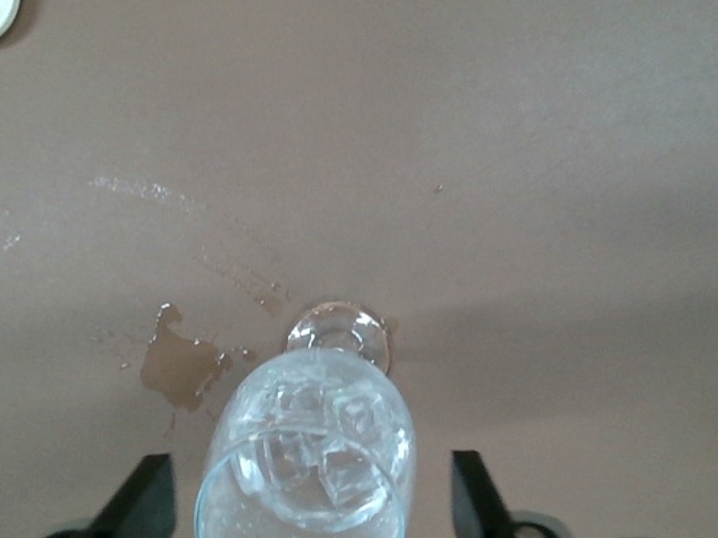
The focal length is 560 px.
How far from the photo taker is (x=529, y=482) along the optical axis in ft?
1.204

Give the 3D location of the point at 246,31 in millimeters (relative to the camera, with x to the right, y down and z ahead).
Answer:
(-69, -145, 338)

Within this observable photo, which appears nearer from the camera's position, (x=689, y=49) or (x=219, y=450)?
(x=219, y=450)

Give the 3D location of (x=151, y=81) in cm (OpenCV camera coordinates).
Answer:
(-12.9, -11.6, 34.3)

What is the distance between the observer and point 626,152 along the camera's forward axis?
1.122 ft

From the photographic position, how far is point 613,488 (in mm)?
366

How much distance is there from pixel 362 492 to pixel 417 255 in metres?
0.185

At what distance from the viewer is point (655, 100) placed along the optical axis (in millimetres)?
338

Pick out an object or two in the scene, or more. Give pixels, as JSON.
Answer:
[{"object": "stemmed glass", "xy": [307, 489]}]

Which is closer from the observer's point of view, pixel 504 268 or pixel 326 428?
pixel 326 428

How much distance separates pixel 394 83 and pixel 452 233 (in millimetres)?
99

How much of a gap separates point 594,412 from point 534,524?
0.916 feet

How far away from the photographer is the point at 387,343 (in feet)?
1.171

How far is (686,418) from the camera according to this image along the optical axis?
360 mm

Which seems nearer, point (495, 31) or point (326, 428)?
point (326, 428)

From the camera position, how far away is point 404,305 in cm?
35.6

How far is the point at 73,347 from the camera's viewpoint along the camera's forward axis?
0.363 m

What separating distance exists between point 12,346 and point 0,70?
0.178 m
